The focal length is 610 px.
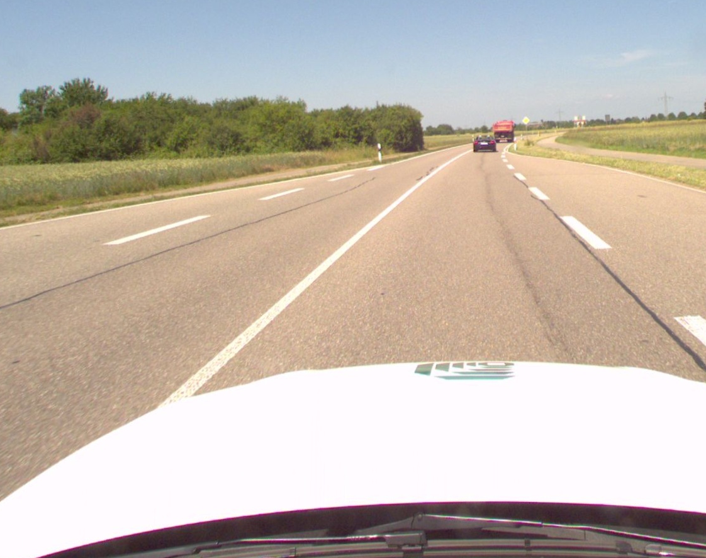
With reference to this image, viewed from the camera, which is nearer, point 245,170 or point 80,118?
point 245,170

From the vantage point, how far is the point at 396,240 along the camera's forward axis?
8928mm

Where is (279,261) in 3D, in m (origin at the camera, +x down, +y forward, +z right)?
(-0.24, 7.85, -0.85)

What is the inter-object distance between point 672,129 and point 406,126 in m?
30.3

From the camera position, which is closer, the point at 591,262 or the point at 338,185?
the point at 591,262

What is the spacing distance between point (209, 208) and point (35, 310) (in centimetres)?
777

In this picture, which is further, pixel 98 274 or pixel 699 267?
pixel 98 274

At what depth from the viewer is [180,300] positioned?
6302mm

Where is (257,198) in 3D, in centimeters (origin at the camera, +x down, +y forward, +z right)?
(-203, 1585, -231)

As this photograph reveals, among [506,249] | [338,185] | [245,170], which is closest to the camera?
[506,249]

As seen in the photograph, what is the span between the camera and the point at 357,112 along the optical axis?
62531mm

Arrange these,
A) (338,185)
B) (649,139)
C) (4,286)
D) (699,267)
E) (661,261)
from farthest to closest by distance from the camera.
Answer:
(649,139)
(338,185)
(4,286)
(661,261)
(699,267)

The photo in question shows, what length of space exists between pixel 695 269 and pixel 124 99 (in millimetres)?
70935

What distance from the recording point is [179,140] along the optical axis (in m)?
55.7

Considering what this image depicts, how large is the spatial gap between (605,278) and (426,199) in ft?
26.5

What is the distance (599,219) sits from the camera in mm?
10002

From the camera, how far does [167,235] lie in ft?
34.2

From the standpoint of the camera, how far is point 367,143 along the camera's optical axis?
63169 millimetres

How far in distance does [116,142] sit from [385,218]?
48685 mm

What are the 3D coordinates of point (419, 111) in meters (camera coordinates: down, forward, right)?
(-20.38, 74.51, 8.30)

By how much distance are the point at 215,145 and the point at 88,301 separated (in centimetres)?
5005

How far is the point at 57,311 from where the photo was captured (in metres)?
6.20

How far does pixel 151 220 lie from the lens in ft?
40.1
